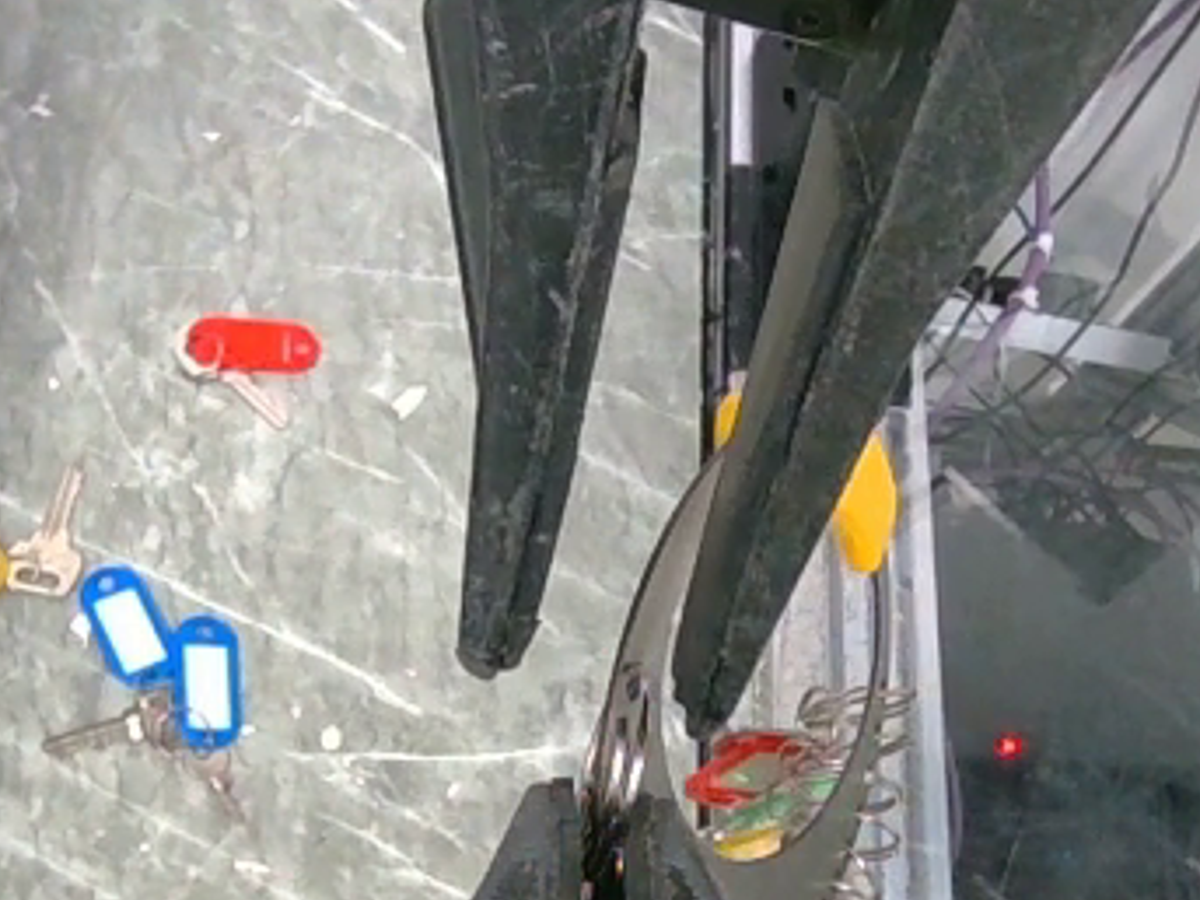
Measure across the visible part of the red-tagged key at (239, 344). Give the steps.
Real size ≈ 5.0 cm
Opposite edges: (187, 344), (320, 344)
Size in pixels = 320 − 187 = 133 px
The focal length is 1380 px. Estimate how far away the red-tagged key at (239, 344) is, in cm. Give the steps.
Distance from the camera = focal length × real size / size in pixels = 1380 × 5.0 / 133 = 51.9 cm
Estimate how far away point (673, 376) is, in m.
0.573
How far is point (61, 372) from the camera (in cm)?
51.0
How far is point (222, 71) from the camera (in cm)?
57.9
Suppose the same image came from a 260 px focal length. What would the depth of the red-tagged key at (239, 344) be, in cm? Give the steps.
Distance from the camera = focal length × real size / size in pixels = 260 × 5.0 / 133 = 9.8 cm
